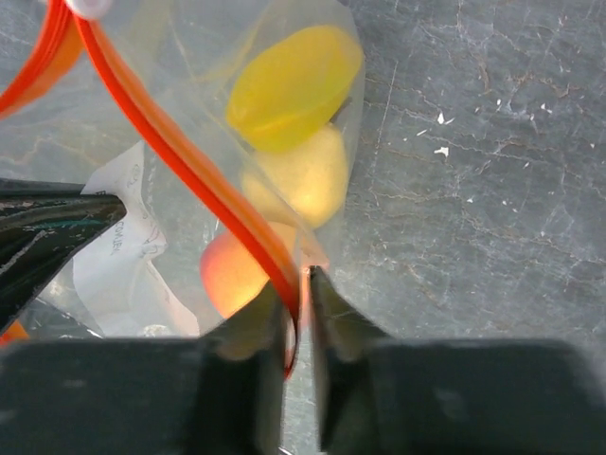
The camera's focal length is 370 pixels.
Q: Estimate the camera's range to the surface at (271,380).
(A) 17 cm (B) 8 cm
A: B
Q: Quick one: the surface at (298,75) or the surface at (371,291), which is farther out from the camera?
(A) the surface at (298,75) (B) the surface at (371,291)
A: B
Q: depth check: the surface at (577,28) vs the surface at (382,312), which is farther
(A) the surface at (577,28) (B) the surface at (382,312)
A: B
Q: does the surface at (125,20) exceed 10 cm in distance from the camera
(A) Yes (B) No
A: A
